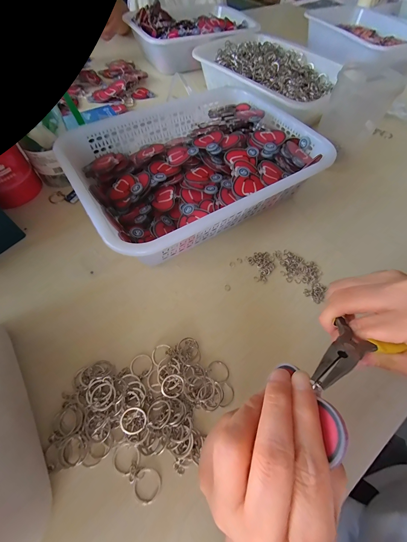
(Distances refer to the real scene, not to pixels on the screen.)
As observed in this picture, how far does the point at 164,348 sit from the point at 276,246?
0.710 ft

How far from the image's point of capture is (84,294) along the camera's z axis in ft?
0.994

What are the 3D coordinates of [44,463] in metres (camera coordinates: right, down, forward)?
(-0.139, 0.169, 0.204)

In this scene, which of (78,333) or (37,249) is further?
(37,249)

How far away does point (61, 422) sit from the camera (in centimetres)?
23.0

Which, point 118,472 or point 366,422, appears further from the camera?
point 366,422

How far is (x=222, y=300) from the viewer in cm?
30.6

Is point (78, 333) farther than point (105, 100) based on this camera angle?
No

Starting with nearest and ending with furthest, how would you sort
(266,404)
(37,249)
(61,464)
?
(266,404) < (61,464) < (37,249)

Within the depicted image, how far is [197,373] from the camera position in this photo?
9.97 inches

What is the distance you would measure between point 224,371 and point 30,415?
0.193 meters

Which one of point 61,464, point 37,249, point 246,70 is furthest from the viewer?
point 246,70

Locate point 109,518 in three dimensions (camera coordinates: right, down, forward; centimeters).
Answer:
(-8.1, 21.3, 20.0)

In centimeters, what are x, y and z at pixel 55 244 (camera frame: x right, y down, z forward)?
(-21.3, -3.8, 33.5)

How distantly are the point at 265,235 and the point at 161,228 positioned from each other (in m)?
0.159

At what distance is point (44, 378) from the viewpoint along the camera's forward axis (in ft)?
0.808

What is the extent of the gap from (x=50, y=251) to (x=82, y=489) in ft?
0.906

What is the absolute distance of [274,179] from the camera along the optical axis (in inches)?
13.01

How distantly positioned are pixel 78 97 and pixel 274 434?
743mm

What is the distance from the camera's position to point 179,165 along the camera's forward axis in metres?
0.372

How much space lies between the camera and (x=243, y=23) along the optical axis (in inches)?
25.83

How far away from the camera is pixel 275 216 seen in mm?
380

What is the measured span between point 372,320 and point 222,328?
0.160 m
